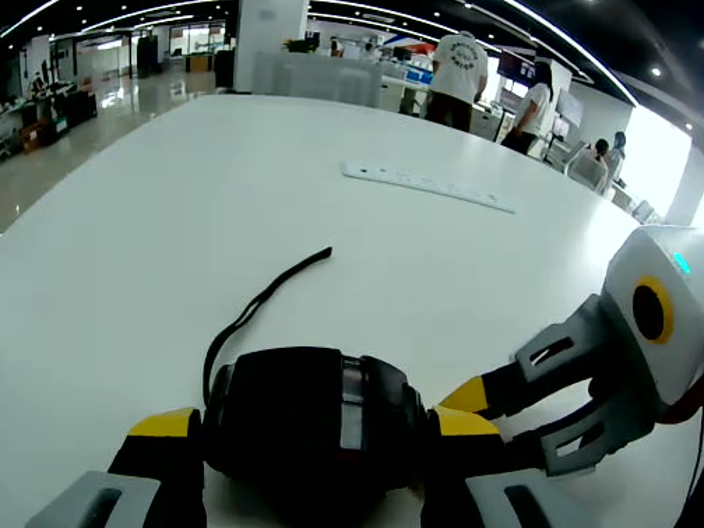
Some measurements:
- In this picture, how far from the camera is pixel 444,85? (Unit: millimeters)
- Approx. 2304 mm.
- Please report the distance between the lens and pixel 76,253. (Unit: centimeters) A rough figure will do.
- Approx. 19 cm.
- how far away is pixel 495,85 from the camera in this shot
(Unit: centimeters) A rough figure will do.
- Approx. 399 cm.
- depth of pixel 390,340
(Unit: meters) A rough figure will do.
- Approx. 0.20 m.
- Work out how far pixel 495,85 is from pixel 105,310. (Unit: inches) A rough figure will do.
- Approx. 221 in.
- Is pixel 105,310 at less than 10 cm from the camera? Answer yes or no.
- No.
